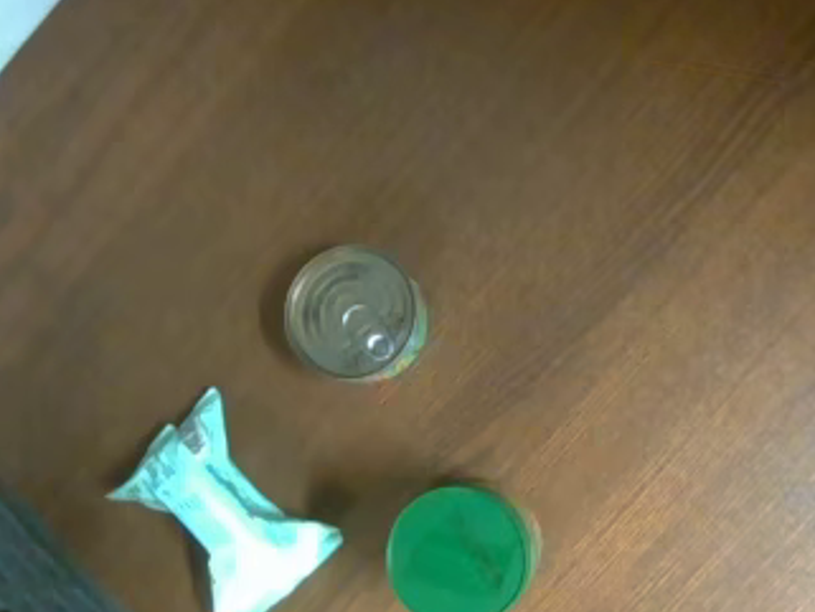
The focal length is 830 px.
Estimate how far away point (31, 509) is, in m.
0.50
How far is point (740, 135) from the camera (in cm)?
46.3
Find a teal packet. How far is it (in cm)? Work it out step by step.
Pixel: (270, 547)
Edge pixels: (155, 440), (288, 593)
Apparent size = √((288 - 155)² + (593 - 440)²) = 203 px
Physical size ≈ 11.5 cm
Distance = focal length · physical size / apparent size = 830 · 11.5 / 203 = 47.0 cm
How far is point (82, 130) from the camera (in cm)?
53.7
